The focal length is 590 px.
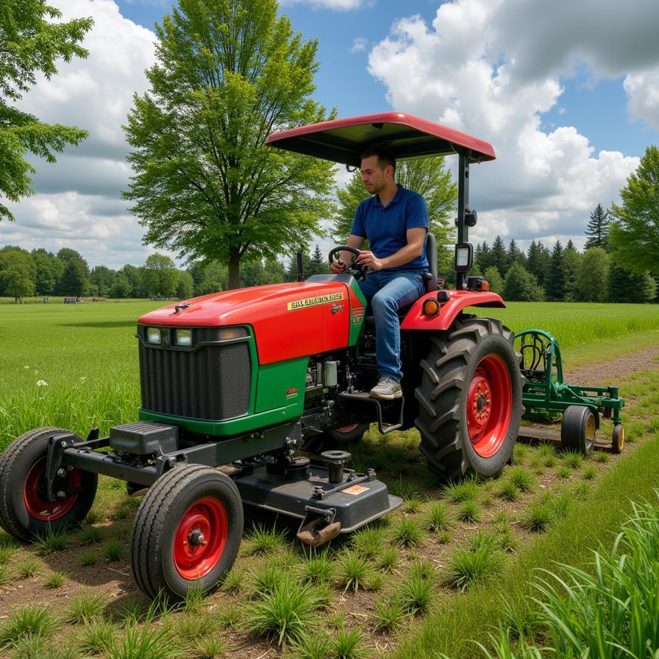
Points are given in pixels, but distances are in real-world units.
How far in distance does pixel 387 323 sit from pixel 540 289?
75779 millimetres

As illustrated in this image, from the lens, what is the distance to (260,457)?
3974mm

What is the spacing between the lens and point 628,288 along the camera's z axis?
62.7 metres

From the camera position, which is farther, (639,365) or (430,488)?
(639,365)

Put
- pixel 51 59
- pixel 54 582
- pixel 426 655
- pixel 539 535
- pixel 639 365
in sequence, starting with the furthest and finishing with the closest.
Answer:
pixel 51 59 → pixel 639 365 → pixel 539 535 → pixel 54 582 → pixel 426 655

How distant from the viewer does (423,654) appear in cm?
235

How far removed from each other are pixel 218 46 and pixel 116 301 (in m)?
60.5

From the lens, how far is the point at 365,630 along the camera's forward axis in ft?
8.87

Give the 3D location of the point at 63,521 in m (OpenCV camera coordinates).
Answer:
(-1.69, 1.22, 3.69)

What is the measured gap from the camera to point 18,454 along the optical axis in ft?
11.3

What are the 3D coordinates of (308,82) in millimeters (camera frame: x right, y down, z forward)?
(-797, -9316, 22103)

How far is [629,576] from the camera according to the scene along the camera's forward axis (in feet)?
7.39

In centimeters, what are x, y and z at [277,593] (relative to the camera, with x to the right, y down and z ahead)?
(-24, 124, 276)

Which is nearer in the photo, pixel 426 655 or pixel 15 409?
pixel 426 655

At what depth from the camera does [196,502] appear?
2929mm

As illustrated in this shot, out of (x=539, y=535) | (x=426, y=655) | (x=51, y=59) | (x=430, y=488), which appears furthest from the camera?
(x=51, y=59)

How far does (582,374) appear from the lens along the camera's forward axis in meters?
10.2

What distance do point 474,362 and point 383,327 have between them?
862 mm

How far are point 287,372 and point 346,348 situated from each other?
2.46 feet

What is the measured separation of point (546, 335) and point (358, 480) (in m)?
3.40

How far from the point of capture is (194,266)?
23.8 meters

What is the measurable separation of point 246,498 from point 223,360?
1.04m
